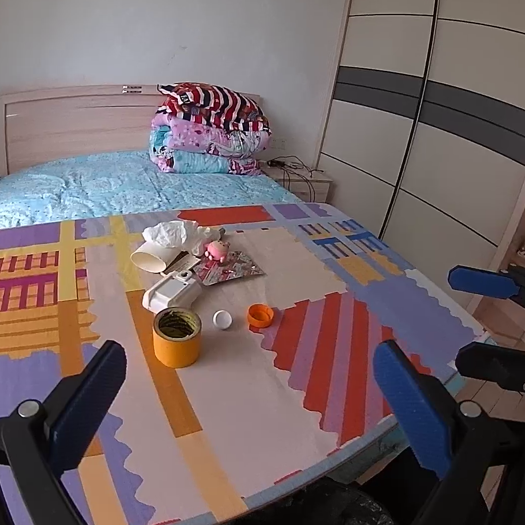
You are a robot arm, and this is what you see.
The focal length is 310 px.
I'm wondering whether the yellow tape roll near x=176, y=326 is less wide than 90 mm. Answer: Yes
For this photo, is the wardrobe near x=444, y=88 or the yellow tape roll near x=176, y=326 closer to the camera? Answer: yellow tape roll
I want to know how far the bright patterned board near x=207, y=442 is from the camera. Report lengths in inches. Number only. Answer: 8.7
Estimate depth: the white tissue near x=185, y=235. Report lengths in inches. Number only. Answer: 15.9
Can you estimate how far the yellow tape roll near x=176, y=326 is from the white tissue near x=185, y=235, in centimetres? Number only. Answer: 14.3
